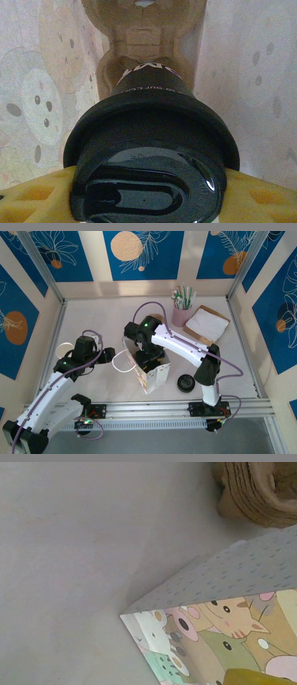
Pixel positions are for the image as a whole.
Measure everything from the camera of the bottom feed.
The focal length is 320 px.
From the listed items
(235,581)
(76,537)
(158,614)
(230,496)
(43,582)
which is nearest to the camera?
(235,581)

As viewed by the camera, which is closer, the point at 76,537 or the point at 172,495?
the point at 76,537

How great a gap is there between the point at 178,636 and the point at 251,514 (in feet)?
0.483

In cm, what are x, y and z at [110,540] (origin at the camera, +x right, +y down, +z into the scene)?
(-3.5, -3.0, 29.0)

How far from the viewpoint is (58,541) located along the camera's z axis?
265mm

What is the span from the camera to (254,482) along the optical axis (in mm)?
287

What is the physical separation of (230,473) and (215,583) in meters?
0.144

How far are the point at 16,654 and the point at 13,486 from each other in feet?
0.447

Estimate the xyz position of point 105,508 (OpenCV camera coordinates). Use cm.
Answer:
(-4.0, -6.0, 29.3)

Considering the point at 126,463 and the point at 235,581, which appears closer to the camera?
the point at 235,581

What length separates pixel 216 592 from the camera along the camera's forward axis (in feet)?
0.634

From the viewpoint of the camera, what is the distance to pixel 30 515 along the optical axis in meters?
0.257

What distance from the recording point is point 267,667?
17.5 cm

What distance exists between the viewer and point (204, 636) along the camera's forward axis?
0.204 meters

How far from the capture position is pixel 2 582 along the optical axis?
9.33 inches

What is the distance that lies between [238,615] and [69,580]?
144 millimetres

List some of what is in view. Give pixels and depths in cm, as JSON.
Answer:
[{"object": "pulp carriers", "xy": [272, 467], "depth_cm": 36.2}]

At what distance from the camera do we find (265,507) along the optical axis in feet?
0.968
